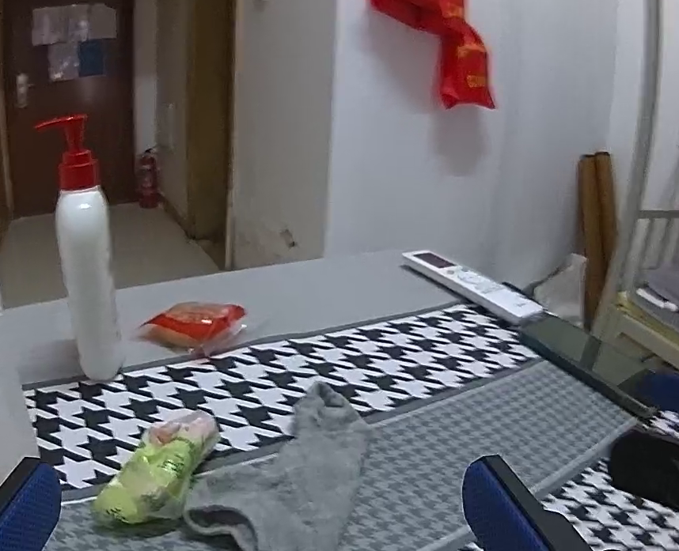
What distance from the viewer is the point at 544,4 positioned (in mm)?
1648

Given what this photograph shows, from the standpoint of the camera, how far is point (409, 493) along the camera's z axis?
272 mm

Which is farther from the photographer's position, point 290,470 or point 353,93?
point 353,93

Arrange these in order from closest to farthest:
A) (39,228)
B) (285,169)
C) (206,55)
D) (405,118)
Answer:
(405,118) < (285,169) < (206,55) < (39,228)

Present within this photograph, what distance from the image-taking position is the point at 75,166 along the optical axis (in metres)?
0.294

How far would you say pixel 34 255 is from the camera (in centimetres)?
249.0

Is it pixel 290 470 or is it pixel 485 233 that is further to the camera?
pixel 485 233

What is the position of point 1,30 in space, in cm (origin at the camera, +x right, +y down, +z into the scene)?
(-235.8, -189.9, 260.4)

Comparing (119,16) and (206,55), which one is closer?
(206,55)

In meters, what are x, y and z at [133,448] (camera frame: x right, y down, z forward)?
(-0.130, 0.111, 0.277)

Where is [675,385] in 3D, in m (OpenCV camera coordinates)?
(0.161, 0.046, 0.186)

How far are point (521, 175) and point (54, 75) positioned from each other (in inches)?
126.12

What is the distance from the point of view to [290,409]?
338 millimetres

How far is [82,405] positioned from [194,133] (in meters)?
2.606

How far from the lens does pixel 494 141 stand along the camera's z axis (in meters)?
1.736

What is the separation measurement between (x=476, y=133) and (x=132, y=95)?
279.0cm

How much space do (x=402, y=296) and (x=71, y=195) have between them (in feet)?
1.173

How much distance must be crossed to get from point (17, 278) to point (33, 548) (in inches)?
104.58

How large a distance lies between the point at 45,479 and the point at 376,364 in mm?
334

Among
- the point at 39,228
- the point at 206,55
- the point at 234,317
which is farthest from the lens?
the point at 39,228

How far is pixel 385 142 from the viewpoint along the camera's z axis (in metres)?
1.489

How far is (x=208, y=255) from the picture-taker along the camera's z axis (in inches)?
105.25

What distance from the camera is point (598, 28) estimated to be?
1868 millimetres
